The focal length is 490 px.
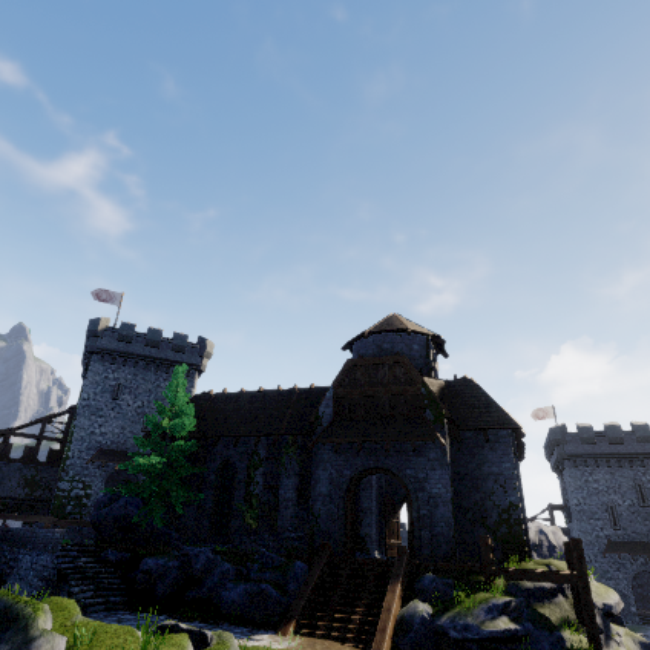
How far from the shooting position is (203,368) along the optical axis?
49319mm

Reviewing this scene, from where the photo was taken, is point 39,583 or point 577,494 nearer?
point 39,583

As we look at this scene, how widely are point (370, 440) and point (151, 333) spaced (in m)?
31.2

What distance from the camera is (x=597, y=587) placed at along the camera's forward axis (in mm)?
21125

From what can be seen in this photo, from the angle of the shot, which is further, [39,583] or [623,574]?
[623,574]

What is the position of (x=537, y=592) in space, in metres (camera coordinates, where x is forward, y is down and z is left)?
(19.96, 10.30, -8.18)

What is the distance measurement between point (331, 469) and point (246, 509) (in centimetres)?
659

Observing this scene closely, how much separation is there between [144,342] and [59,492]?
14255mm

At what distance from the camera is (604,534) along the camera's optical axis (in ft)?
161

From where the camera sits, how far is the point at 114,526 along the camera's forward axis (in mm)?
25574

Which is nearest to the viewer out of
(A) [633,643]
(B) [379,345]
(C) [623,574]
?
(A) [633,643]

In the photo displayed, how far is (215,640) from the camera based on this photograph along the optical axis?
12960 mm

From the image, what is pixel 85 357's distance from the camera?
51.4 meters

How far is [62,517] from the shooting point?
40.3 m

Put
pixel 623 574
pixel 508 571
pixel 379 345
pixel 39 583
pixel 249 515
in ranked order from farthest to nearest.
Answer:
pixel 623 574, pixel 379 345, pixel 249 515, pixel 39 583, pixel 508 571

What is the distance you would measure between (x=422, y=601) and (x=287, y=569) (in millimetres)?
4902

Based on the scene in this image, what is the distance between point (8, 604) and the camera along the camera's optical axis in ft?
28.1

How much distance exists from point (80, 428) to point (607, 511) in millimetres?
49891

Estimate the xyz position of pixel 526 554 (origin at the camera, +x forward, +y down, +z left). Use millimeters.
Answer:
(22735, 10118, -8896)

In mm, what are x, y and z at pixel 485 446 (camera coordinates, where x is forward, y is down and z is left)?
(24929, 6016, -7892)

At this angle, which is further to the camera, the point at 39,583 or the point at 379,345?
the point at 379,345

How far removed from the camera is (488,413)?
25.5 metres

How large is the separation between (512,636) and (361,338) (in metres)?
17.1
